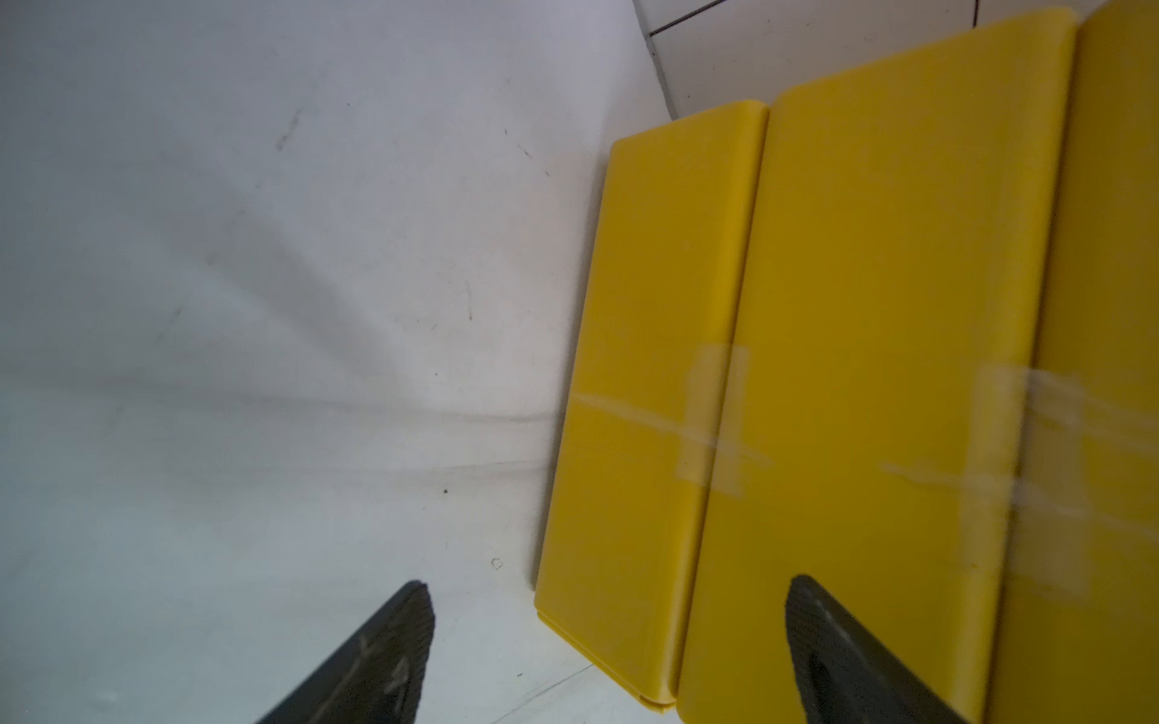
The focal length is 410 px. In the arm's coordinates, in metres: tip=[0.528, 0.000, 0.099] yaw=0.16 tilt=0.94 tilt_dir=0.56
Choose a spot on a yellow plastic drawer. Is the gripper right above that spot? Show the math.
Yellow plastic drawer: pixel (629, 491)
Going straight down, the gripper lands at: (422, 493)
Gap right in the picture ≈ 0.053 m
Gap up in the picture ≈ -0.004 m
Picture right, in the arm's axes = (cos(yaw), sin(yaw)) = (cos(0.16), sin(0.16)) = (0.987, 0.159)
Picture up, in the arm's axes = (-sin(yaw), cos(yaw)) = (-0.159, 0.987)
Move = gap right × picture right + gap up × picture up = 0.053 × (0.987, 0.159) + (-0.004) × (-0.159, 0.987) = (0.053, 0.004) m
Goal = tip + move = (0.528, 0.000) + (0.053, 0.004) = (0.581, 0.004) m
Distance to move = √(0.053² + 0.004²) = 0.053 m
Lined up (within 0.02 m)? 0.053 ≥ 0.02, so no
